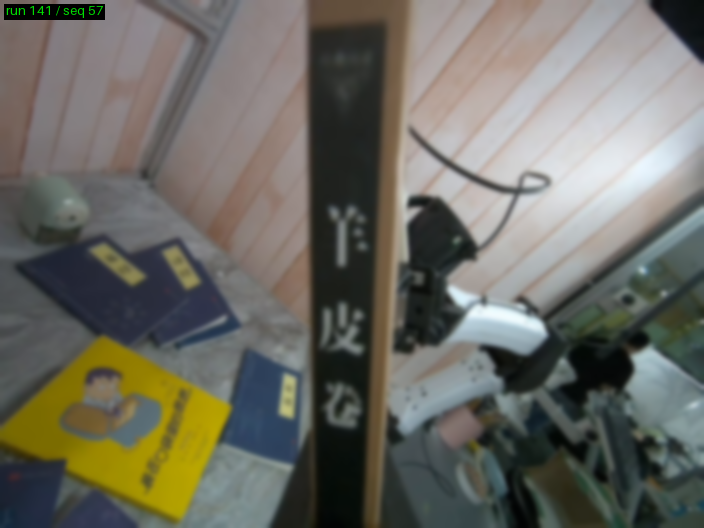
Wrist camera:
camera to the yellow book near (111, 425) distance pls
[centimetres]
about 34.8 centimetres
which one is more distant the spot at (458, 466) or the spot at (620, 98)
the spot at (458, 466)
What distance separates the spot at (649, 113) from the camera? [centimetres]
about 62.0 centimetres
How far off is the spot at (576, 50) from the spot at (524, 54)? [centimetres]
about 9.5 centimetres
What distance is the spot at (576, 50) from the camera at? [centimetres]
about 60.7 centimetres
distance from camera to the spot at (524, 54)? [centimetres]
about 62.0 centimetres
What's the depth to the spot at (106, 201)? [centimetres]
about 59.6 centimetres
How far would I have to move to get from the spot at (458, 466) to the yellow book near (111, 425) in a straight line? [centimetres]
about 79.6 centimetres
